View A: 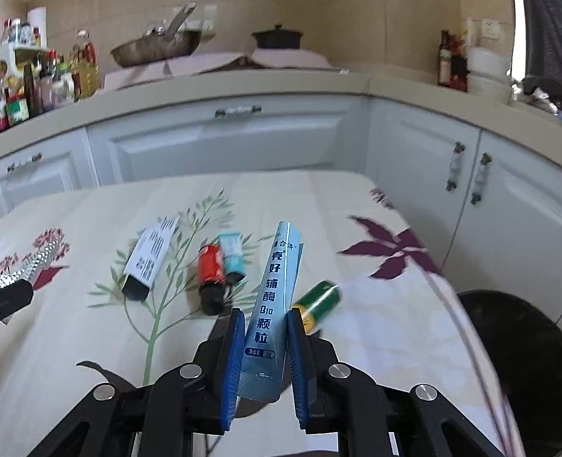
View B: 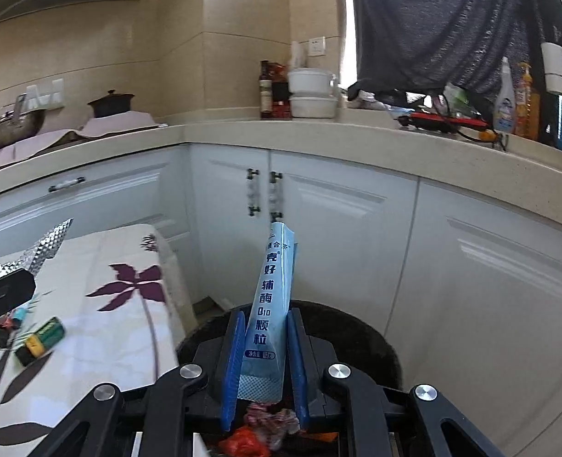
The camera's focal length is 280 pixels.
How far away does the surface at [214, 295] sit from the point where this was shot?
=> 42.2 inches
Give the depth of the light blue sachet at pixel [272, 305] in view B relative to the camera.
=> 4.6 inches
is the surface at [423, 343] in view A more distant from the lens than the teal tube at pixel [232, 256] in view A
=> no
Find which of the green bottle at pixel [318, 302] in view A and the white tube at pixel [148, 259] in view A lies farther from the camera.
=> the white tube
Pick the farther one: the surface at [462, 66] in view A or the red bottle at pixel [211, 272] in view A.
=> the surface at [462, 66] in view A
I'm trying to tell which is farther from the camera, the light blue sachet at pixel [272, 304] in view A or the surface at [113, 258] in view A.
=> the surface at [113, 258] in view A
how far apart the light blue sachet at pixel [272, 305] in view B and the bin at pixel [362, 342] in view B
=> 11.4 inches
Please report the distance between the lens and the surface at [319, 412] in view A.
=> 2.5 inches
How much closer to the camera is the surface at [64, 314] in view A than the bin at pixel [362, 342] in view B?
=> 5.9 inches
